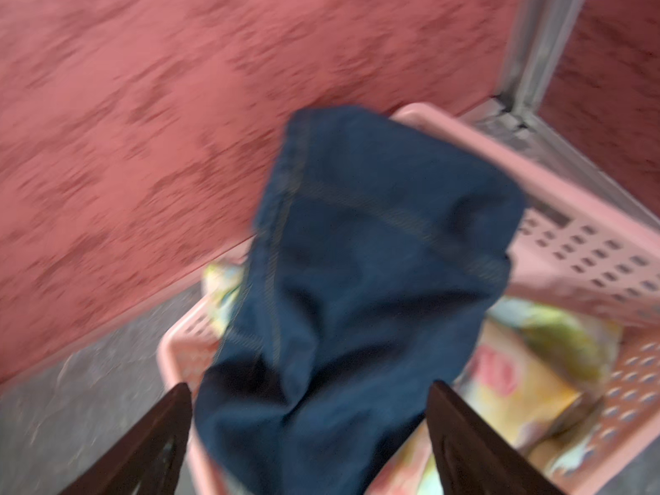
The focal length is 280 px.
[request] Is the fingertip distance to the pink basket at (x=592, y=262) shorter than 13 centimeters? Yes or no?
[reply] no
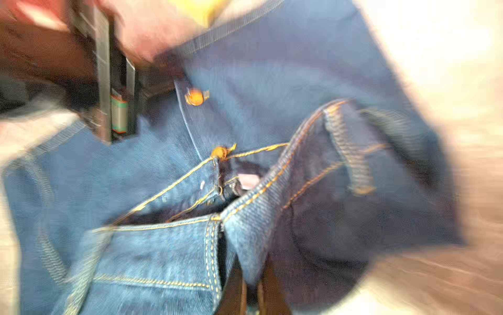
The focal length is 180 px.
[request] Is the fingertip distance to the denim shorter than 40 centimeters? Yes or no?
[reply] yes
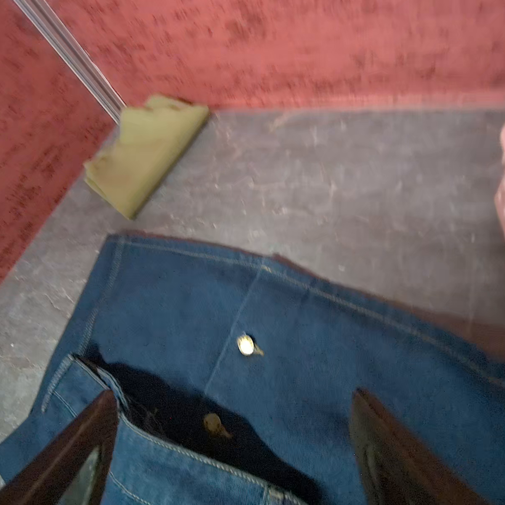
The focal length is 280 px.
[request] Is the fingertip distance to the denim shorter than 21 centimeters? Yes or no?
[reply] no
